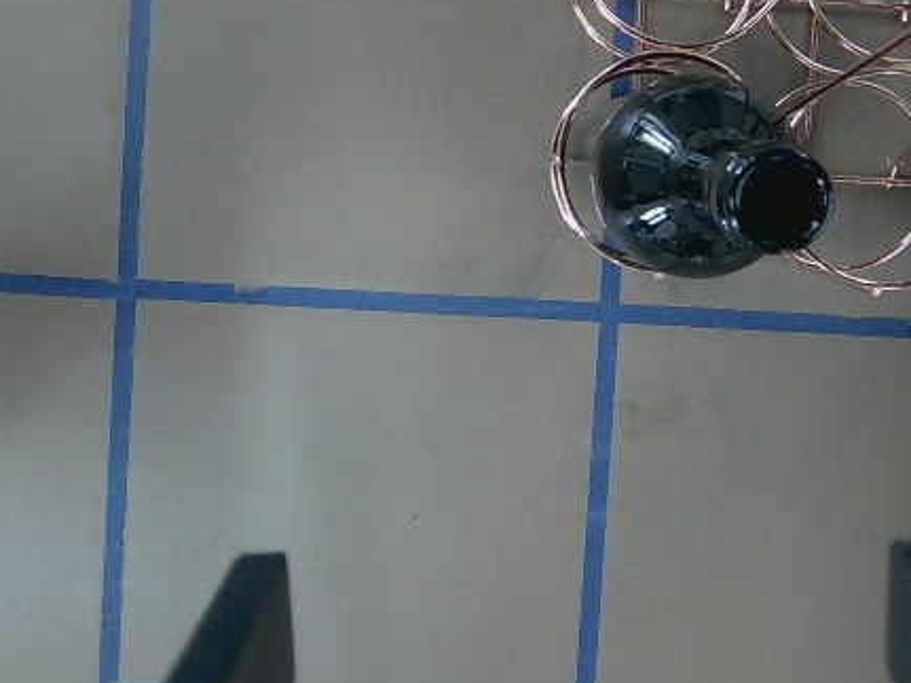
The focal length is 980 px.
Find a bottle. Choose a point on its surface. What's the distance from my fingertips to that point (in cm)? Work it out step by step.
Where the fingertips would meet: at (583, 568), depth: about 16.0 cm
Bottle: at (709, 187), depth: about 25.6 cm
Ahead = object depth - fingertip depth = 25.6 - 16.0 = 9.6 cm
Right of the fingertips: about 3.9 cm
Down from the fingertips: about -6.4 cm
Total distance = sqrt(ahead^2 + right^2 + down^2) = sqrt(9.6^2 + 3.9^2 + (-6.4)^2) = 12.2 cm
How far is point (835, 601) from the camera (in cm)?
49.8
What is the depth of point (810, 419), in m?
0.495
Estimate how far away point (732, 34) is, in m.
0.423
